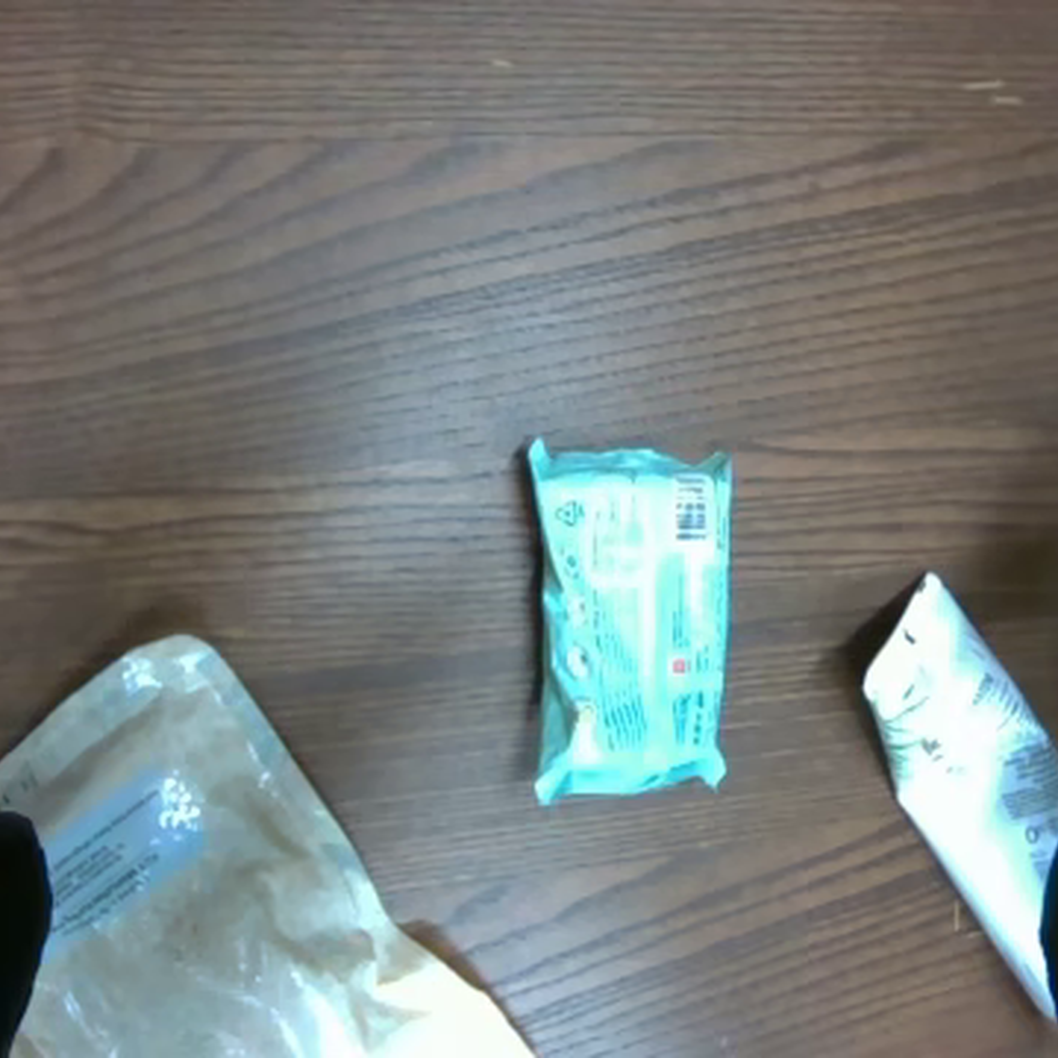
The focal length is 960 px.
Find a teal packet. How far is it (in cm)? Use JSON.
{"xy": [633, 509], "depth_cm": 34.7}
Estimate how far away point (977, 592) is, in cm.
40.7
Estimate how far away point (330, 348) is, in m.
0.349
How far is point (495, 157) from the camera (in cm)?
35.9
